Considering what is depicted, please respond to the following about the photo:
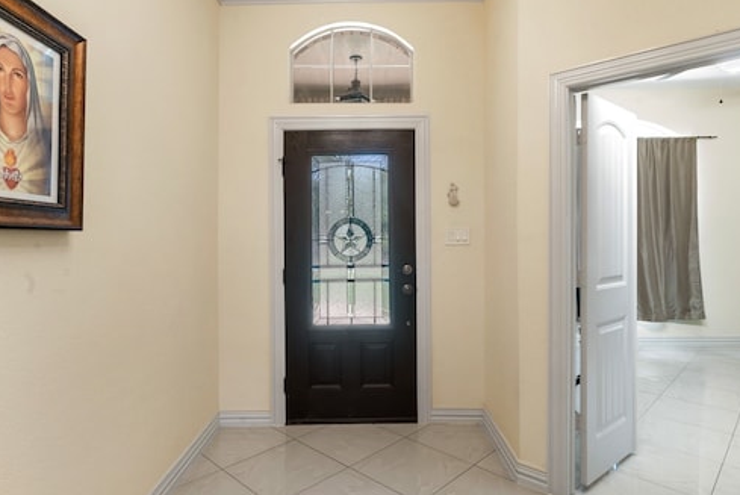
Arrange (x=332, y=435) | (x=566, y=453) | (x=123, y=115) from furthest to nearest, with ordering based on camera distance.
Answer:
(x=332, y=435)
(x=566, y=453)
(x=123, y=115)

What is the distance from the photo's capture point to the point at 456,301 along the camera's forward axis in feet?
9.40

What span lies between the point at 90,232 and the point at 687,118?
5947 mm

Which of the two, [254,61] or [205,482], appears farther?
[254,61]

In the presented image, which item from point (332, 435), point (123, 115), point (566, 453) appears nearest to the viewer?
point (123, 115)

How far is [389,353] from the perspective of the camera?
292 centimetres

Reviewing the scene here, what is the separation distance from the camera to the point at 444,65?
2.81 metres

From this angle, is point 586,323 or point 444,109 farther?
point 444,109

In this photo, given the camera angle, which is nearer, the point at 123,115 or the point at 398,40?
the point at 123,115

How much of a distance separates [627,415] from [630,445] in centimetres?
20

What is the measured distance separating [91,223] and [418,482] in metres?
2.04

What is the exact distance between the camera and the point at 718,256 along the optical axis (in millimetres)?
4695

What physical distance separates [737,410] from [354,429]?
115 inches

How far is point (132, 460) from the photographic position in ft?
5.94

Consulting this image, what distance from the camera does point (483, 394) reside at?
287 centimetres

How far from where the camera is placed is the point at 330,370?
2.92m

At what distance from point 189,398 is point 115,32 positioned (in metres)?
1.94

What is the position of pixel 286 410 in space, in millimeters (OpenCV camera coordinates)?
(-592, 1161, 2891)

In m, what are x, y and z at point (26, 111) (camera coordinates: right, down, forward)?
(-1.04, -0.41, 1.21)

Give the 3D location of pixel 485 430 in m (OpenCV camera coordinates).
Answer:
(0.79, 1.25, 2.78)

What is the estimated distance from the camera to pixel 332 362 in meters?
2.92

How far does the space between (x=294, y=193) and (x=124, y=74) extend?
1.30 m

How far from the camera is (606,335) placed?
222 cm
